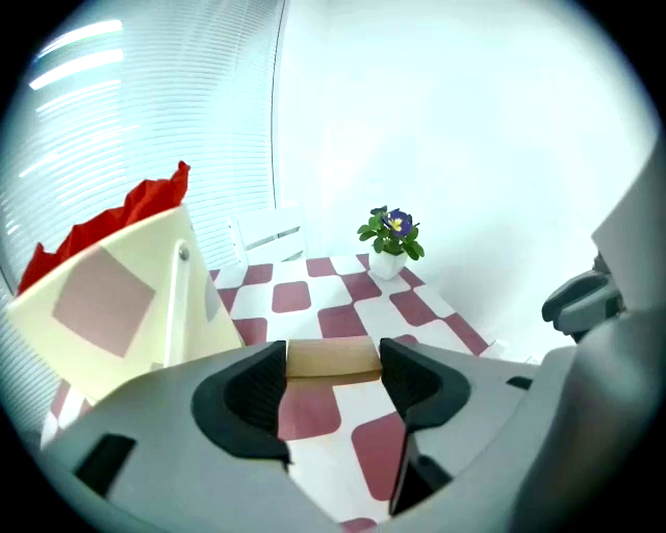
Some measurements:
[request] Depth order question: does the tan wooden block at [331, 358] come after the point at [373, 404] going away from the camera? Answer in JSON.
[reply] {"result": false}
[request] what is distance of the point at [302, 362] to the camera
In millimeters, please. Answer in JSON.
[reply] {"result_mm": 89}
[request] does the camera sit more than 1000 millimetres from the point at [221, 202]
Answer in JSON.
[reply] {"result": false}
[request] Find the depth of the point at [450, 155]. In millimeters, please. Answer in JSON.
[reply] {"result_mm": 414}
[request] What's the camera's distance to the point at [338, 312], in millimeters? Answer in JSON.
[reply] {"result_mm": 253}
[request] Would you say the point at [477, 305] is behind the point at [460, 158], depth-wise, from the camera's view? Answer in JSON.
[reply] {"result": true}
